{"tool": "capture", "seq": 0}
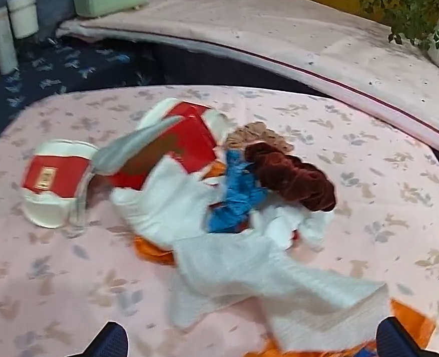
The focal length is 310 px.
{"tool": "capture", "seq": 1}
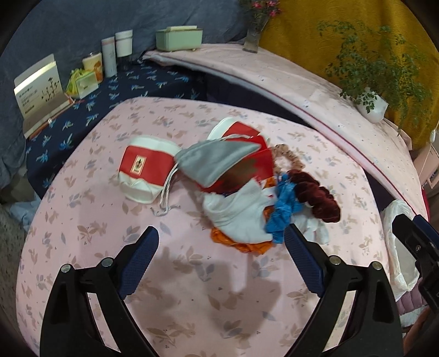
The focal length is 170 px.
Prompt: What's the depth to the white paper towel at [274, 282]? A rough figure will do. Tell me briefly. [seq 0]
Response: About 17 centimetres.

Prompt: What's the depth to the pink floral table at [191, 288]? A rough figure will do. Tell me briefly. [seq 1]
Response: I'd say 15 centimetres.

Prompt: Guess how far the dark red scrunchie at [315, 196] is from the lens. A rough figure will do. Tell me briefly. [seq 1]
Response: The dark red scrunchie at [315, 196] sits about 17 centimetres away.

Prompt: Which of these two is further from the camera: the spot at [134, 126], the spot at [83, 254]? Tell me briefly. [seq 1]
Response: Looks like the spot at [134, 126].

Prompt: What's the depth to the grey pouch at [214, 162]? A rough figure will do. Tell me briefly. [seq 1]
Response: Around 17 centimetres.

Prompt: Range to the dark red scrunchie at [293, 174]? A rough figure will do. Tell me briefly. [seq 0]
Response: It's about 22 centimetres away.

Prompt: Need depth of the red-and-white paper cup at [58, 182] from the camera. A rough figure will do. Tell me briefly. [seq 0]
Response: 28 centimetres, roughly.

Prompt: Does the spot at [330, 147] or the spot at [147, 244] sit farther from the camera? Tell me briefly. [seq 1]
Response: I'd go with the spot at [330, 147].

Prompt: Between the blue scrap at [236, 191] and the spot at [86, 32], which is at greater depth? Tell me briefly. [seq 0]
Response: That would be the spot at [86, 32].

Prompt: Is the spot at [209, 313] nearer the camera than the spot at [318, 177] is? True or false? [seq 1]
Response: true

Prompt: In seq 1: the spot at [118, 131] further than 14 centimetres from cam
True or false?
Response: true

